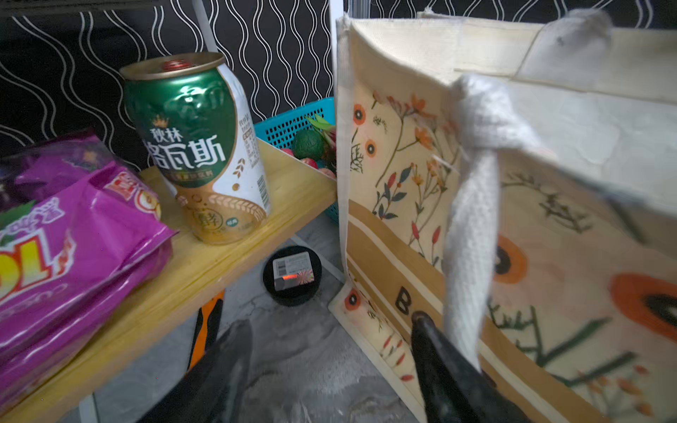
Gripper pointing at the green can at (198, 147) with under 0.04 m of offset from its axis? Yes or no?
No.
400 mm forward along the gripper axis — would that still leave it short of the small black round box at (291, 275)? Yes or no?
No.
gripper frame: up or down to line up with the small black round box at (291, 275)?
To aim directly at the small black round box at (291, 275), the end effector must shift, in its own frame, down.
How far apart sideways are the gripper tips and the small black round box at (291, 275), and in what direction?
Roughly 5.4 cm left for the small black round box at (291, 275).
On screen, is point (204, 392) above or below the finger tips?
In the picture, point (204, 392) is below the finger tips.
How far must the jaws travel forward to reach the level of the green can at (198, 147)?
Something like 7.2 cm.
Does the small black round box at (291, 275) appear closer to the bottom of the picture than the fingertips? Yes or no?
No.
